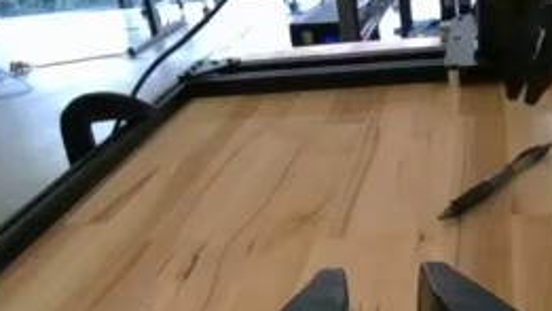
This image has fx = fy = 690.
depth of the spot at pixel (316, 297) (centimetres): 9.3
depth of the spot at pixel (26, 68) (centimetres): 429.7
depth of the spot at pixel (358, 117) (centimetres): 67.4
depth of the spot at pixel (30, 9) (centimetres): 448.4
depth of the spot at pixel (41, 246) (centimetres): 53.1
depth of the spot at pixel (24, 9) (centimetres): 449.5
